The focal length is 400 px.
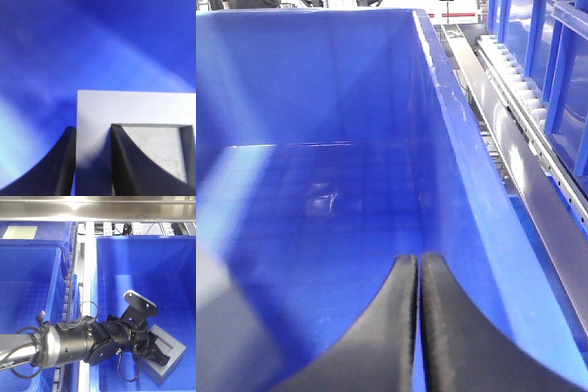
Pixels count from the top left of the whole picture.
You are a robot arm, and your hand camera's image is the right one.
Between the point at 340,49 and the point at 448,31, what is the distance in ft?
1.713

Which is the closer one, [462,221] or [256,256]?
[462,221]

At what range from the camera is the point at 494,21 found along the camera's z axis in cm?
88.9

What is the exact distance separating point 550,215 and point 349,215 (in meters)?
0.202

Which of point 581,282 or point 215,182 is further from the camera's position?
point 215,182

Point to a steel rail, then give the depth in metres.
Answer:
(580, 270), 0.331 metres

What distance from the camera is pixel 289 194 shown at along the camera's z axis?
18.31 inches

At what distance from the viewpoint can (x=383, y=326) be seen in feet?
0.262

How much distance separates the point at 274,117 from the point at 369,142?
0.411ft

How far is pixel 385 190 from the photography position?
46.4 cm

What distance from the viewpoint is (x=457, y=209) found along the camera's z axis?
0.210 m

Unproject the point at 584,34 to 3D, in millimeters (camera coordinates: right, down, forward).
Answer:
(199, -168, 405)

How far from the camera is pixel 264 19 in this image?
18.03 inches

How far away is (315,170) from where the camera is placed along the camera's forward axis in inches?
19.82

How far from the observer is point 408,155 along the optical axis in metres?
0.522

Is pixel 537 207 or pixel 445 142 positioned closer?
pixel 445 142

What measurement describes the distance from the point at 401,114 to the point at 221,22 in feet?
0.755

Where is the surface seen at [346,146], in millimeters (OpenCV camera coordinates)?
(-61, -67, 548)
